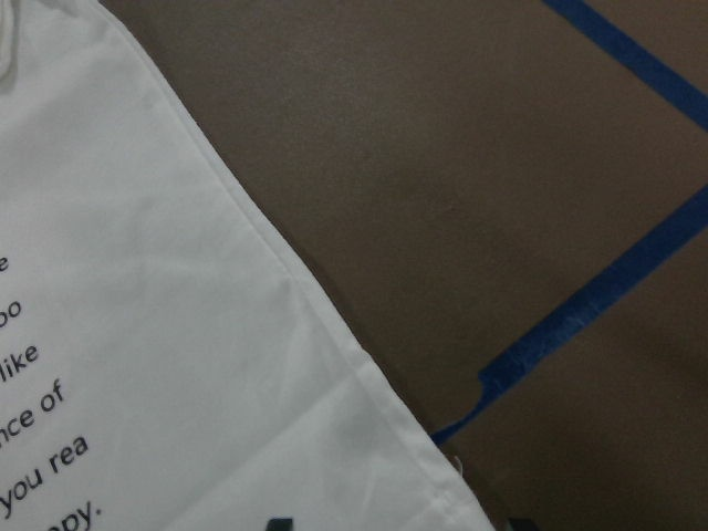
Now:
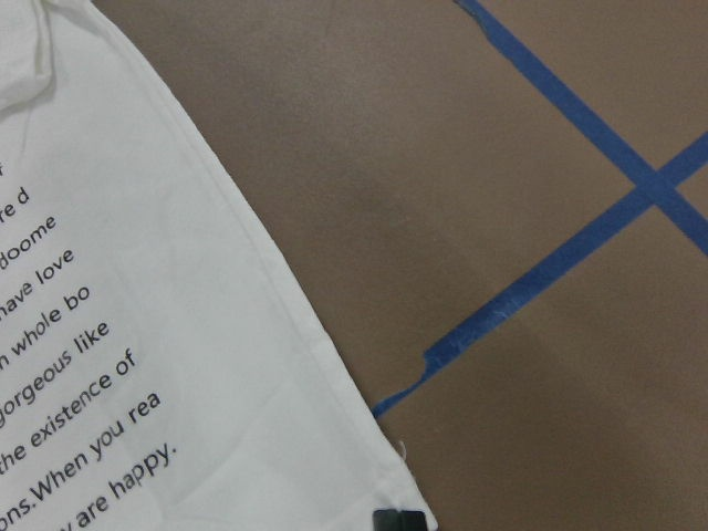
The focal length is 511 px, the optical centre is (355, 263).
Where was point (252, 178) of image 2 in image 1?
[254, 166]
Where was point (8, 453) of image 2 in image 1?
out of view
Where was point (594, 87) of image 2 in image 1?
[670, 44]
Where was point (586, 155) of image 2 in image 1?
[669, 122]
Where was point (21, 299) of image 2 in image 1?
out of view
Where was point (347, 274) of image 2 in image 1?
[375, 277]
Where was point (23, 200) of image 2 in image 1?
out of view
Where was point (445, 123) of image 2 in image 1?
[489, 92]
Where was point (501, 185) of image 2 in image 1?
[565, 161]
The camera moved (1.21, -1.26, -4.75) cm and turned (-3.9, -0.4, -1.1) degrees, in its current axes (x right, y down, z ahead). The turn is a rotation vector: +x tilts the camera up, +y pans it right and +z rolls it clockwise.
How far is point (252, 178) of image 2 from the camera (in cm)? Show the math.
In image 1: (254, 166)
Lens distortion: small
With the camera's turn undone = (254, 166) rotated by (3.9, 0.4, 1.1) degrees = (258, 128)
Disparity in y = 128 - 178 = -50 px
Pixels from centre = 128 - 263 = -135 px
Depth = (focal length · move down - pixels from centre · move ahead) / disparity = (511 · (-1.26) - (-135) · (-4.75)) / (-50) = (-643.86 - 641.25) / (-50) = -1285.11 / (-50) = 25.7 cm
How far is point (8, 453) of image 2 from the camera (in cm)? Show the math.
In image 1: out of view, so can't triangulate
Depth ≈ 24.8 cm
